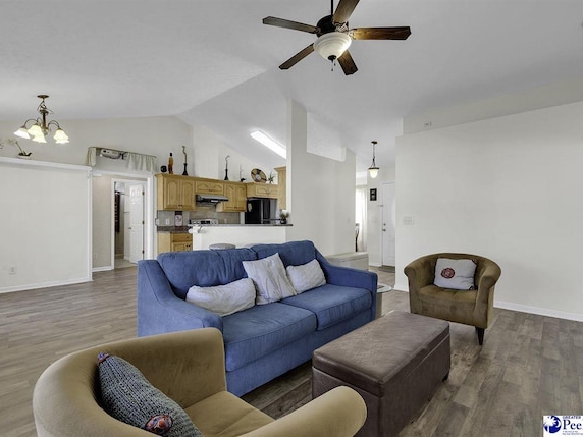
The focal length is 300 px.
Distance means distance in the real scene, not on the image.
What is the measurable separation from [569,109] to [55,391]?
16.5ft

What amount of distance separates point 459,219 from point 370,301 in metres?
2.25

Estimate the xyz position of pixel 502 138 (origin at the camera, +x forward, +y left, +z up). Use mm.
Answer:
(3964, -2718, 1038)

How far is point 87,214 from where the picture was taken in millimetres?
5313

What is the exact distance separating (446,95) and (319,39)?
2721 mm

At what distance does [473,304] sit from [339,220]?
10.3 ft

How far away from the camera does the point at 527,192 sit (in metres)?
3.82

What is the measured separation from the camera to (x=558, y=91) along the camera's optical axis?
3.72 m

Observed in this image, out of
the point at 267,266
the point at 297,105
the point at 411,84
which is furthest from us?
the point at 297,105

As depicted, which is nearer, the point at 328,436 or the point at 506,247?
the point at 328,436

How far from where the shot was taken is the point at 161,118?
6615 millimetres

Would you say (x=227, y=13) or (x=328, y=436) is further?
(x=227, y=13)

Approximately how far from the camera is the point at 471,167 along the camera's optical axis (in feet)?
13.8

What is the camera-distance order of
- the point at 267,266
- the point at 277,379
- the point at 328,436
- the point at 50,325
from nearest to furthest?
the point at 328,436 → the point at 277,379 → the point at 267,266 → the point at 50,325

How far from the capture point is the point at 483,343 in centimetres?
287

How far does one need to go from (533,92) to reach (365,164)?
3.53 metres

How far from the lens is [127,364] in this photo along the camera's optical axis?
962 millimetres

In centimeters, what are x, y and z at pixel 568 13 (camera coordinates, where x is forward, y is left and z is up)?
(271, -241, 179)

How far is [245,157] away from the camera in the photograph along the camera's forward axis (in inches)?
316

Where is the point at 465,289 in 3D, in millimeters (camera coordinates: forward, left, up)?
(3121, -1765, -727)

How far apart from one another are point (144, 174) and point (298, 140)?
11.8 feet

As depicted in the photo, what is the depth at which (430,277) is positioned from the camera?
3.42m

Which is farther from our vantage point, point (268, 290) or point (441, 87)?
point (441, 87)
